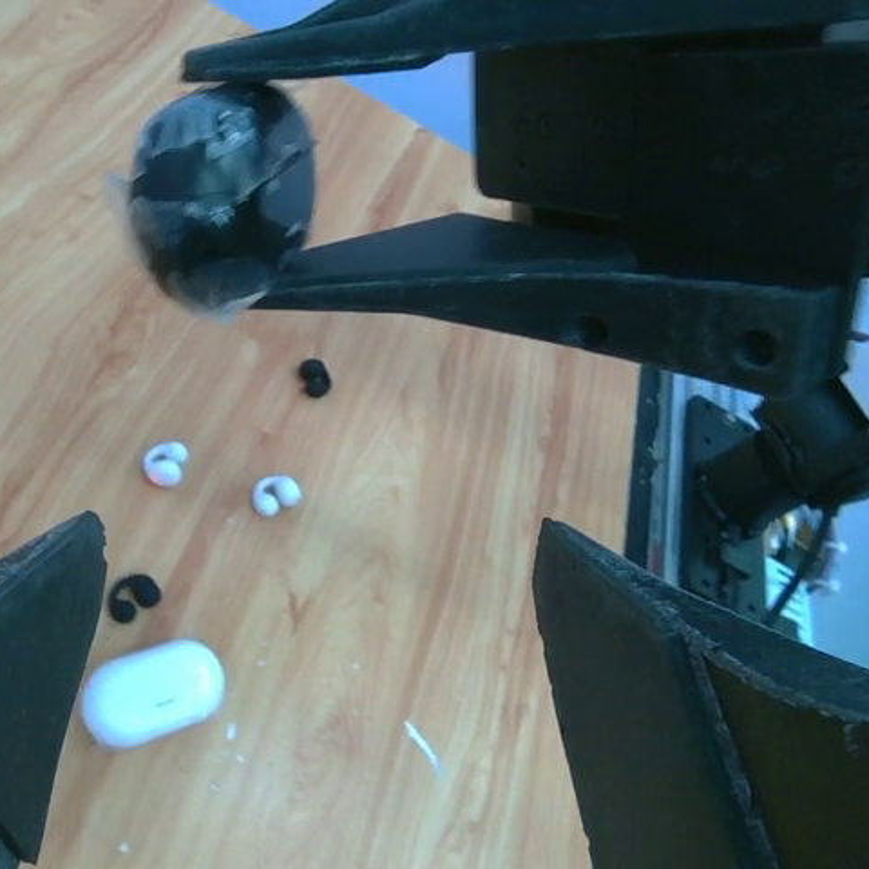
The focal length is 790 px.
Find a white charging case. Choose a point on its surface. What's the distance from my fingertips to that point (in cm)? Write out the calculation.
Where the fingertips would meet: at (316, 534), depth ≈ 14.9 cm
White charging case: at (158, 688), depth ≈ 36.0 cm
Forward = object depth - fingertip depth = 36.0 - 14.9 = 21.1 cm
Right of the fingertips ≈ -7.5 cm
Down from the fingertips ≈ 9.6 cm
Straight-line distance = sqrt(forward^2 + right^2 + down^2) = sqrt(21.1^2 + (-7.5)^2 + 9.6^2) = 24.4 cm
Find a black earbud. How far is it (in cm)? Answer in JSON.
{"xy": [142, 587], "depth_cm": 39.7}
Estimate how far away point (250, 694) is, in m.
0.400
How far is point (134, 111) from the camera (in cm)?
59.8
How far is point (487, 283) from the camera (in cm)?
16.5
